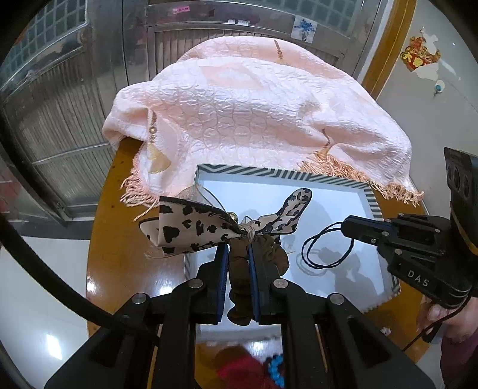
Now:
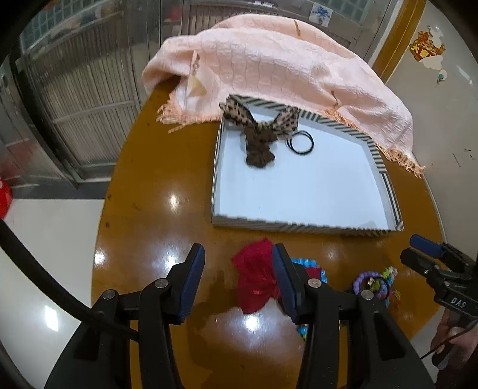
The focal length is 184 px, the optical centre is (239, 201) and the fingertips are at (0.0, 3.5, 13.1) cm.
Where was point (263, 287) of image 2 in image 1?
[247, 387]
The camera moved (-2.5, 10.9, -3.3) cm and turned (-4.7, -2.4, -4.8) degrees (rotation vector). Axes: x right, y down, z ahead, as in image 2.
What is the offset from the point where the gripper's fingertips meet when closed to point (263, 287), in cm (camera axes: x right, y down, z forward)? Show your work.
Same point in image 1: (247, 387)
Lens distortion: too large to triangulate
Depth ~ 17.6 cm
Right of the camera ~ 2.5 cm
Down from the camera ~ 9.0 cm
From the fingertips = (right, down, depth) - fingertips = (2.5, 9.0, 17.6) - (0.0, 3.5, 13.1) = (2.5, 5.5, 4.5) cm
If I closed now, would that point be between the fingertips? no
